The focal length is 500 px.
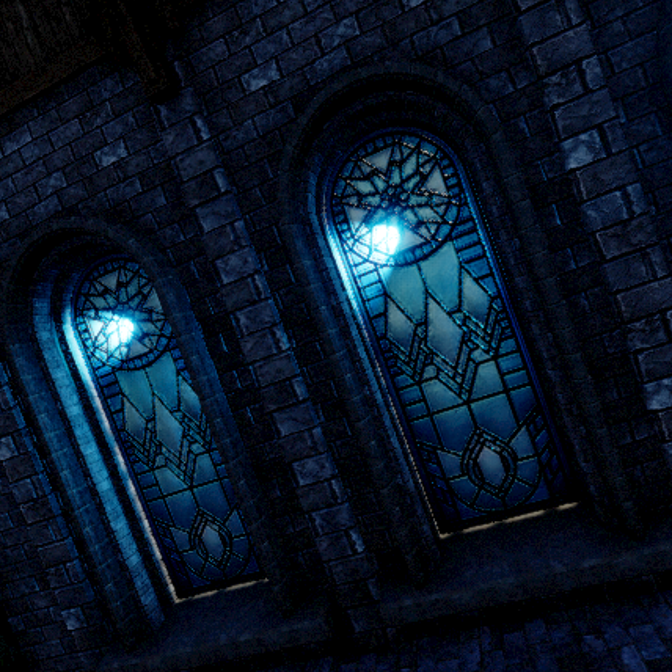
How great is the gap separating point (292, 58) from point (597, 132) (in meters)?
2.47

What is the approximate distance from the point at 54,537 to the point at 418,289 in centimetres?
450

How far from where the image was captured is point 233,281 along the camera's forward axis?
14.7ft

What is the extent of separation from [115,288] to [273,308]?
6.35ft

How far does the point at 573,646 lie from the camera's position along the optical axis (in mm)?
3818

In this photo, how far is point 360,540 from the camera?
448 cm

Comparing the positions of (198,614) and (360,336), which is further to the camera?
(198,614)

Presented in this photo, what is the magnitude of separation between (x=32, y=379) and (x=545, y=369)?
480 cm

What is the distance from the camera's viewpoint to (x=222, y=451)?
4.42 m

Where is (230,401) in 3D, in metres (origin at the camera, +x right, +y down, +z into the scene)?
(-0.99, 0.61, 4.66)

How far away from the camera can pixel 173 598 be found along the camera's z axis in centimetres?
539

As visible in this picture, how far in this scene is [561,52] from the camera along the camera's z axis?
148 inches

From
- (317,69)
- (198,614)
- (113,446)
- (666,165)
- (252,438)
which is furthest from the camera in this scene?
(113,446)

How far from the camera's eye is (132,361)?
17.3 feet

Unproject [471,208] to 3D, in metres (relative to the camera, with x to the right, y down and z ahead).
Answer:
(1.18, -1.11, 4.44)

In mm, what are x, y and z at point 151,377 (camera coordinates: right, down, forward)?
(-1940, 440, 5248)

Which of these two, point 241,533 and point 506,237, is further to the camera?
point 241,533

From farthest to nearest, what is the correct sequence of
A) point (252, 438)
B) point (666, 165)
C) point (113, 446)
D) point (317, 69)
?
1. point (113, 446)
2. point (252, 438)
3. point (317, 69)
4. point (666, 165)

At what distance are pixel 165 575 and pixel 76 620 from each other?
0.99 metres

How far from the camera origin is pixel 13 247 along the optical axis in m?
4.98

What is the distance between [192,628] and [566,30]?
607cm

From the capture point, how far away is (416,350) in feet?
15.3
